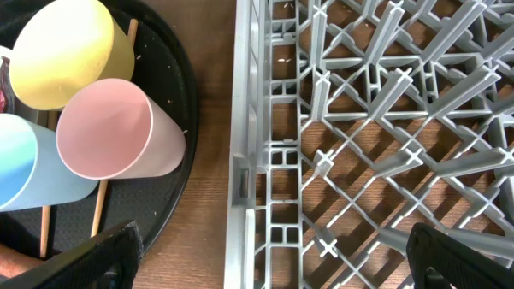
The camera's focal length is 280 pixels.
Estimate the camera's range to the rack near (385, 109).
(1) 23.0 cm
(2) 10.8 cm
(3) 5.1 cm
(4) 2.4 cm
(1)
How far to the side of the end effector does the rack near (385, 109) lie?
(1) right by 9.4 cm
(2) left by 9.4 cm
(1)
